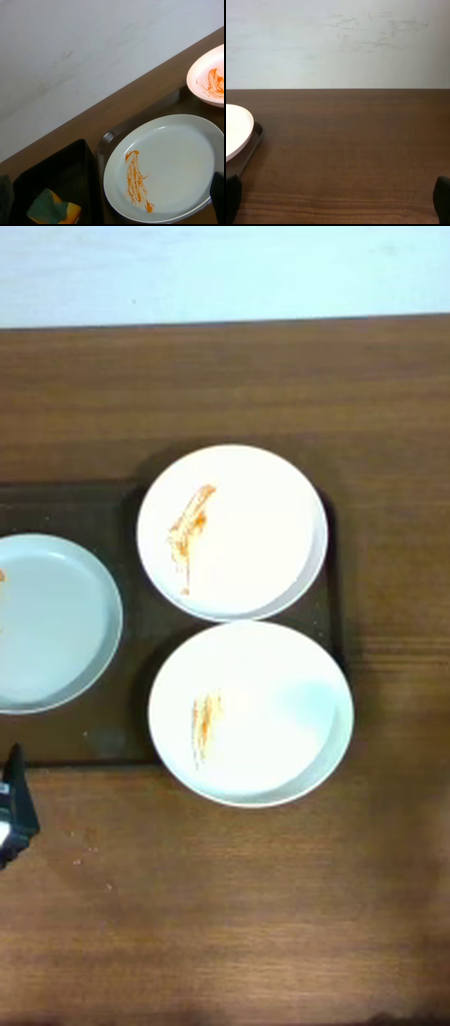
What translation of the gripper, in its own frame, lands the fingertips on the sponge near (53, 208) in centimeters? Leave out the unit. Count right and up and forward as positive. -9.4, -20.6, +14.8
